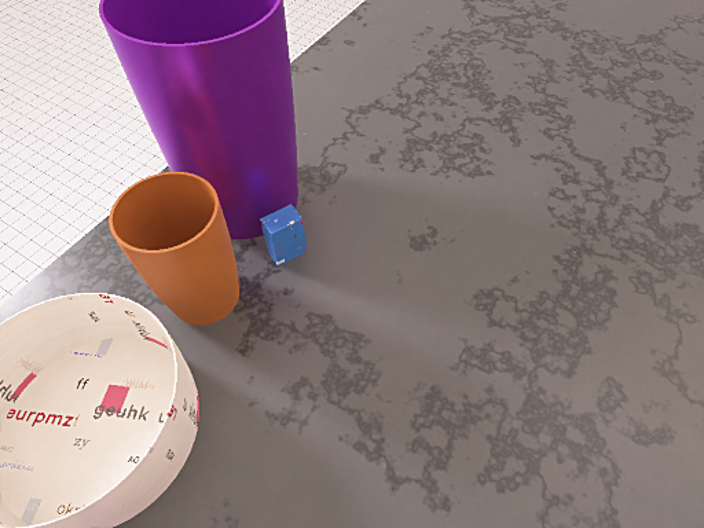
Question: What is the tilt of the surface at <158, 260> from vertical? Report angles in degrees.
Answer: around 0 deg

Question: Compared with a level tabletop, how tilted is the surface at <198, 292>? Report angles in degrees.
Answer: around 87 deg

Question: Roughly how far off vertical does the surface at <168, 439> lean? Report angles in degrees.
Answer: around 1 deg

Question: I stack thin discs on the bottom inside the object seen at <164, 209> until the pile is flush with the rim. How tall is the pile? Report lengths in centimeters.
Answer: around 12.1 cm

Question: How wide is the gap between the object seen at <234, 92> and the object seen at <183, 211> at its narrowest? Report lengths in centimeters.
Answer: around 2.3 cm

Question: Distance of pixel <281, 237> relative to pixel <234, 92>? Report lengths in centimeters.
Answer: around 14.1 cm

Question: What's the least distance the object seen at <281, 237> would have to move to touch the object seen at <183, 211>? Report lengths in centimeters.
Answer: around 3.6 cm

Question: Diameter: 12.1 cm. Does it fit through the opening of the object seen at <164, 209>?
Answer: no

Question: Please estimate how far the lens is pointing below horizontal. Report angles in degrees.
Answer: around 55 deg

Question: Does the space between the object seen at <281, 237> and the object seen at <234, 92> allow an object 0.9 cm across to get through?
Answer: yes

